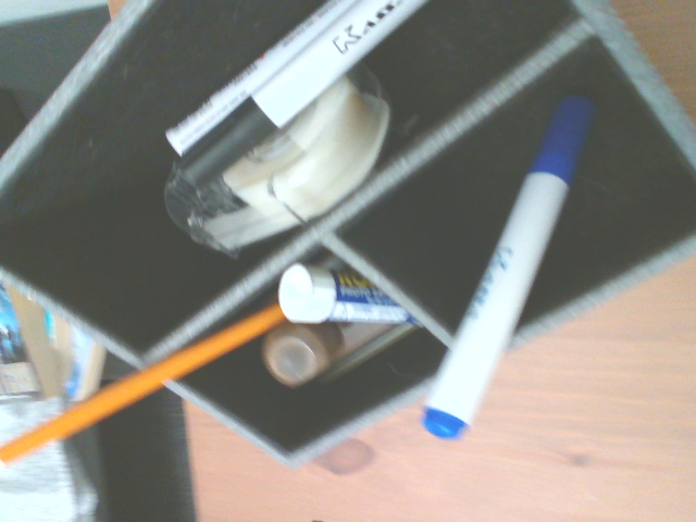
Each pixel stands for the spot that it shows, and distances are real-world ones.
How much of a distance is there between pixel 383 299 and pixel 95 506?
283mm

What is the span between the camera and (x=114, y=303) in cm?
22.7

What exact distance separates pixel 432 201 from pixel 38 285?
14.4 centimetres

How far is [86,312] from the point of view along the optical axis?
21.8cm

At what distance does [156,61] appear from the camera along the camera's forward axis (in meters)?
0.179

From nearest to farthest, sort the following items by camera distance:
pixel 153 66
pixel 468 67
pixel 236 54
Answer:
pixel 153 66 < pixel 236 54 < pixel 468 67

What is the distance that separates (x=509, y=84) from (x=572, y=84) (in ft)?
0.302

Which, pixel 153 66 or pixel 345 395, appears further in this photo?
pixel 345 395

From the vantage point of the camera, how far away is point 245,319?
0.238 meters

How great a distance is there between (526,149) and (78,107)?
0.511 feet

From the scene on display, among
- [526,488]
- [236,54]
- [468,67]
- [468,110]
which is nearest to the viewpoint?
[468,110]

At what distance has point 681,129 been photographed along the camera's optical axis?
15.6 centimetres

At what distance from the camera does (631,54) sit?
14.7cm

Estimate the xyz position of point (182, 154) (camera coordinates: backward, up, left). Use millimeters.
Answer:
(-226, 34, 57)

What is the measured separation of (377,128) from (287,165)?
3.3 centimetres

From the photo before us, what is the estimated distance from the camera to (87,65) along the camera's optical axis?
16.5cm

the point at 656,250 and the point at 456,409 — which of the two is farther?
the point at 656,250

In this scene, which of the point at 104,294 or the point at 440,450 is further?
the point at 440,450

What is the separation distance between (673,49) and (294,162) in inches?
5.58

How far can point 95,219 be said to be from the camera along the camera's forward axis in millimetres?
243

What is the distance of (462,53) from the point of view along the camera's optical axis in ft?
0.807

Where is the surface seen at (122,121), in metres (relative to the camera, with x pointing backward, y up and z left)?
(-0.201, 0.041, 0.069)

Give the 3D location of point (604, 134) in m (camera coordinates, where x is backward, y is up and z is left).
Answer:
(-0.236, 0.043, -0.090)
